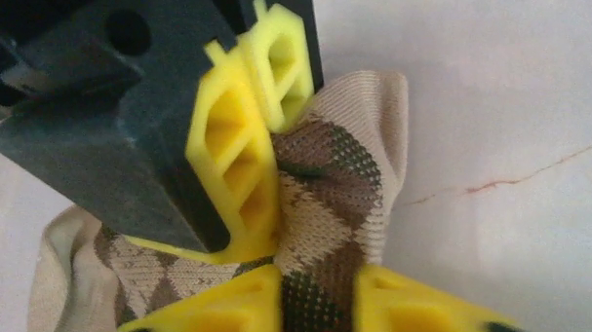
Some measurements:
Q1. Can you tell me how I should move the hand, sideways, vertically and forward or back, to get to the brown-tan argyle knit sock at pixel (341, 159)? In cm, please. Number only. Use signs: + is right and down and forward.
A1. (+0.5, -3.0, +1.0)

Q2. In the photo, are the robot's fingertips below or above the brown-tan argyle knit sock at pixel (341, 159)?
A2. below

